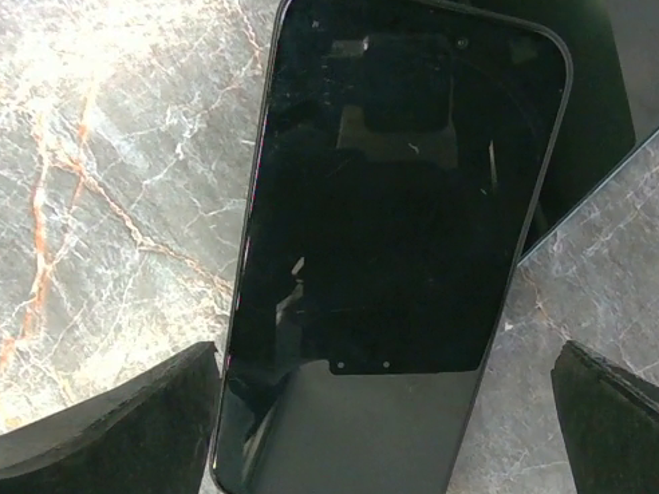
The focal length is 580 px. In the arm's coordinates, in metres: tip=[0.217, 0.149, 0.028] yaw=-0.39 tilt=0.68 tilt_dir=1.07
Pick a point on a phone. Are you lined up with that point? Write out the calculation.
Phone: pixel (417, 85)
Where the gripper would land, going straight down: (383, 341)
Gap right in the image ≈ 0.008 m
Gap up in the image ≈ 0.066 m
Image right, in the arm's axes = (cos(yaw), sin(yaw)) = (cos(-0.39), sin(-0.39)) = (0.925, -0.380)
Image up, in the arm's axes = (-sin(yaw), cos(yaw)) = (0.380, 0.925)
Move = gap right · image right + gap up · image up = 0.008 · (0.925, -0.380) + 0.066 · (0.380, 0.925) = (0.032, 0.058) m
Goal = tip + move = (0.217, 0.149) + (0.032, 0.058) = (0.249, 0.207) m
Distance to move = √(0.032² + 0.058²) = 0.066 m
Lined up (within 0.02 m)? 0.066 ≥ 0.02, so no
